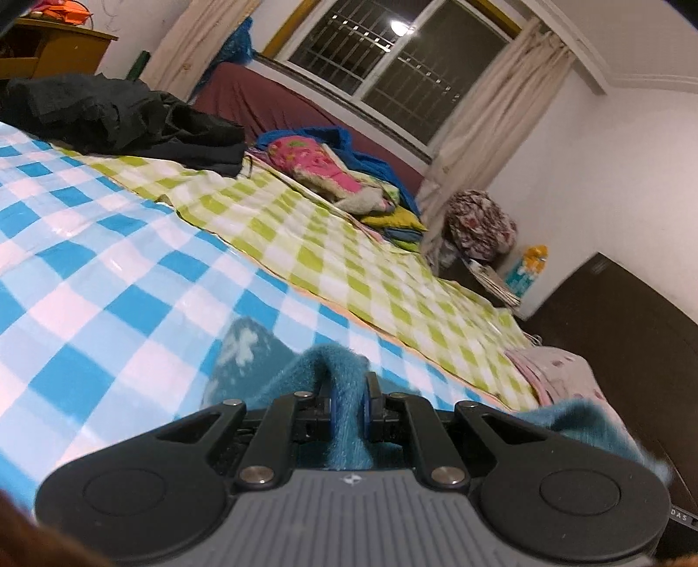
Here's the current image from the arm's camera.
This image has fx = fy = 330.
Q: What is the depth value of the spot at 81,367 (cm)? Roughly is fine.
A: 18 centimetres
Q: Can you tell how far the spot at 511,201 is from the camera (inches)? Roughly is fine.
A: 83 inches
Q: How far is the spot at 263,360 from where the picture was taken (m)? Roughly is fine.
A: 0.28 metres
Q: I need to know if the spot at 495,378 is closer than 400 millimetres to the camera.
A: No
